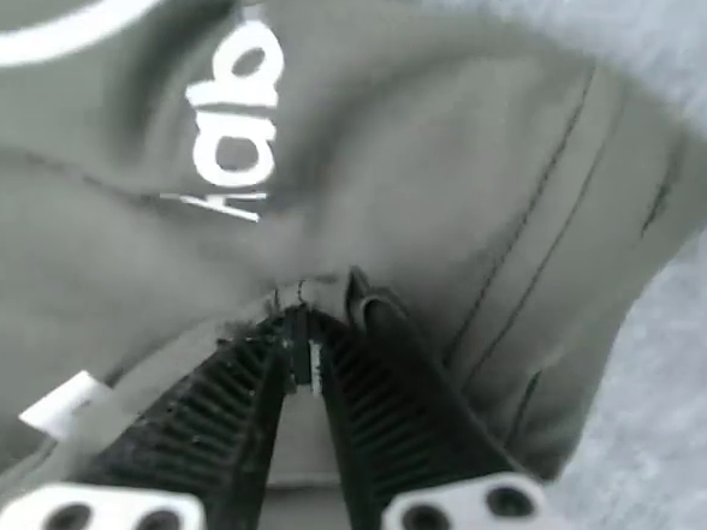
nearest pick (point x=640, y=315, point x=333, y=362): point x=333, y=362
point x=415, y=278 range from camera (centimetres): 13.2
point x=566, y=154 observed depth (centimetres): 12.0
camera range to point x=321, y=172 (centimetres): 12.2
